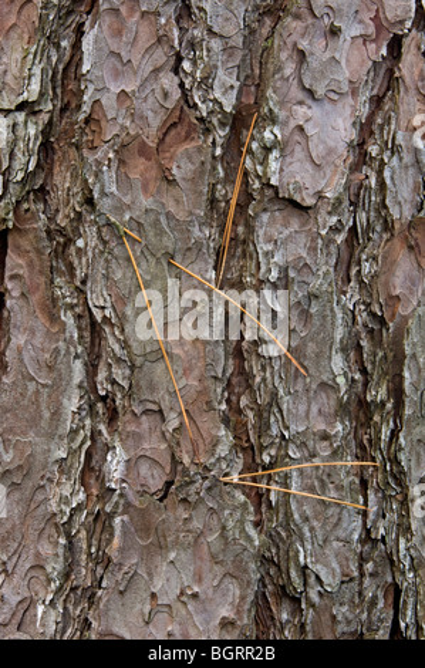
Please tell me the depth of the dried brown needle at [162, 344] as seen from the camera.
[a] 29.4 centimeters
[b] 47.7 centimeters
[b] 47.7 centimeters
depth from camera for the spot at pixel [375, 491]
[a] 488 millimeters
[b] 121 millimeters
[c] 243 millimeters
[a] 488 millimeters
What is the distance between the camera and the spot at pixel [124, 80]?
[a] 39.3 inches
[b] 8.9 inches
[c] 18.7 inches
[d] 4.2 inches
[c] 18.7 inches
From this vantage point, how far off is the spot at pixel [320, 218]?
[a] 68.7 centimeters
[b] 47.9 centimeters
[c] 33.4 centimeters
[b] 47.9 centimeters
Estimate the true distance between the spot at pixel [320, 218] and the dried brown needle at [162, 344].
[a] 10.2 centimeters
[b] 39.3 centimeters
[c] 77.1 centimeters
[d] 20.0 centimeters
[a] 10.2 centimeters
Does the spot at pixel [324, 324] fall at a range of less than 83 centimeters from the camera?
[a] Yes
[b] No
[a] Yes
